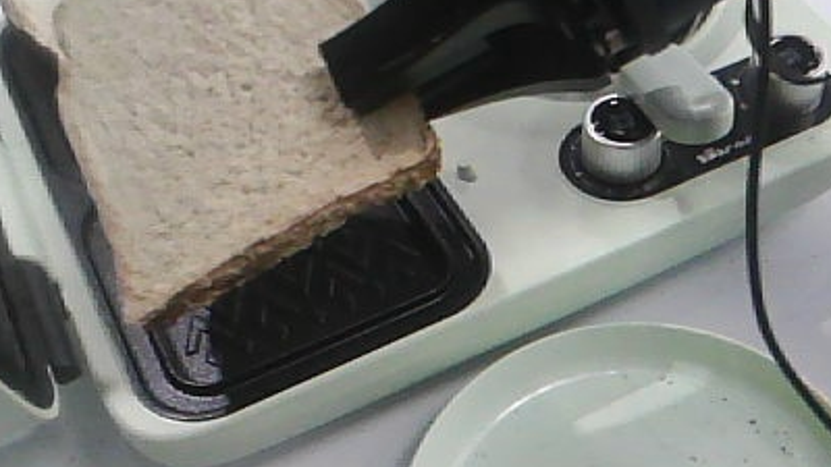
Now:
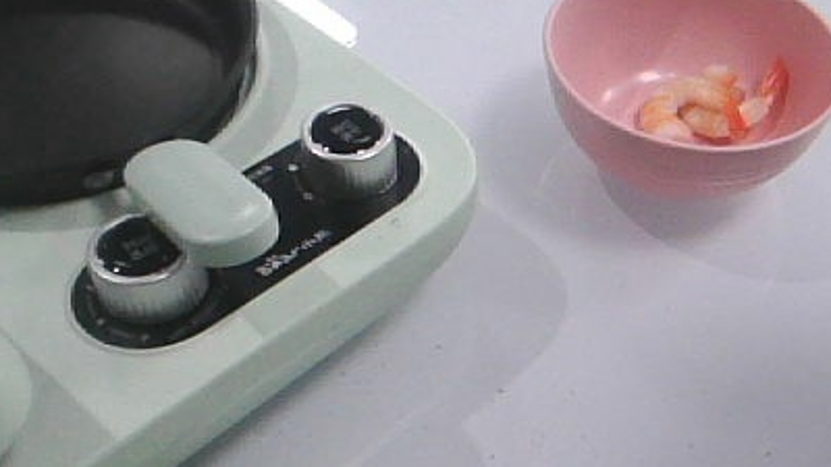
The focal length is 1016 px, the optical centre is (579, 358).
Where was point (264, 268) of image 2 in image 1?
[703, 157]
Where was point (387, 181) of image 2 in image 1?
[810, 105]
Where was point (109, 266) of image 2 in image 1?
[597, 129]
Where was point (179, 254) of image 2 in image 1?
[652, 129]
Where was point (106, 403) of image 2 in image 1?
[575, 235]
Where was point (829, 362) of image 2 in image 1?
out of view
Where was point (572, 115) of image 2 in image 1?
out of view
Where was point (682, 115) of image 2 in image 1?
out of view
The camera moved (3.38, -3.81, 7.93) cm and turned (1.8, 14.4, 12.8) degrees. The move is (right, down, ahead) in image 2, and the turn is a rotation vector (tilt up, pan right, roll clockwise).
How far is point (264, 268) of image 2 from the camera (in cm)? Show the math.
Match in image 1: (703, 157)
Lens distortion: small
With the camera's turn undone = (703, 157) rotated by (-1.8, -14.4, -12.8) degrees = (404, 195)
Disparity in x = 404 - 264 = 140 px
Pixels from centre = 404 - 579 = -175 px
Depth = (focal length * move right - pixels from centre * move ahead) / disparity = (1016 * 3.38 - (-175) * 7.93) / 140 = (3434.08 - (-1387.75)) / 140 = 4821.83 / 140 = 34.4 cm
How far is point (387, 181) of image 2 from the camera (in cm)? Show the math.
Match in image 1: (810, 105)
Lens distortion: small
With the camera's turn undone = (810, 105) rotated by (-1.8, -14.4, -12.8) degrees = (496, 127)
Disparity in x = 496 - 387 = 109 px
Pixels from centre = 496 - 579 = -83 px
Depth = (focal length * move right - pixels from centre * move ahead) / disparity = (1016 * 3.38 - (-83) * 7.93) / 109 = (3434.08 - (-658.19)) / 109 = 4092.27 / 109 = 37.5 cm
